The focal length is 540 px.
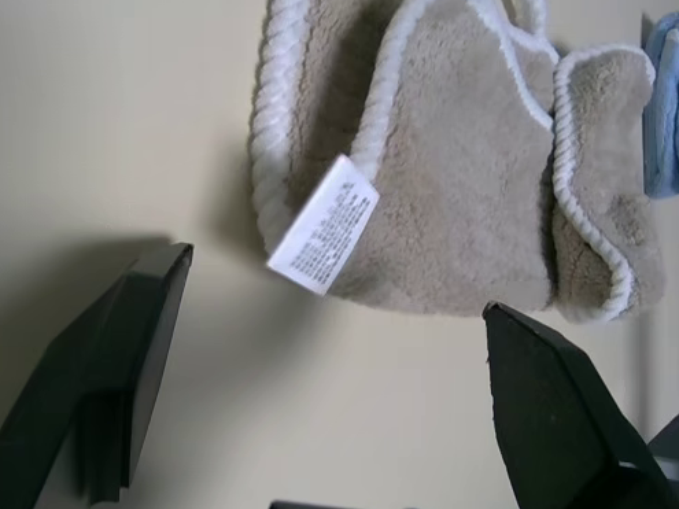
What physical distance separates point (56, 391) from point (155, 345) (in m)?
0.020

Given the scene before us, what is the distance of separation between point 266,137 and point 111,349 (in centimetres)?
8.8

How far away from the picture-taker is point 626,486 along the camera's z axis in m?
0.081

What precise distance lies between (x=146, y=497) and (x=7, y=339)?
0.170 ft

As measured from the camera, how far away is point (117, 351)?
0.079 metres

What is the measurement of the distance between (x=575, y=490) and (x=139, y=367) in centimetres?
7.0

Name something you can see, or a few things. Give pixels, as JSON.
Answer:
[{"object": "small white tag", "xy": [324, 225]}]

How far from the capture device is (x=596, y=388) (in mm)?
94

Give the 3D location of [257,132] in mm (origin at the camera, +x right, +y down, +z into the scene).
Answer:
(-23, -34, 153)

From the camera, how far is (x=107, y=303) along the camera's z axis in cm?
8.8

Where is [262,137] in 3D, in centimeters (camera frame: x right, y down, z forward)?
(-2.2, -3.3, 15.2)

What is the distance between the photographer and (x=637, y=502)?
0.263 ft

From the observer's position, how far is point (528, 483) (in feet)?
0.329

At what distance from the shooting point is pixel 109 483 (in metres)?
0.081

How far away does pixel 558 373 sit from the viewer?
9.7 centimetres
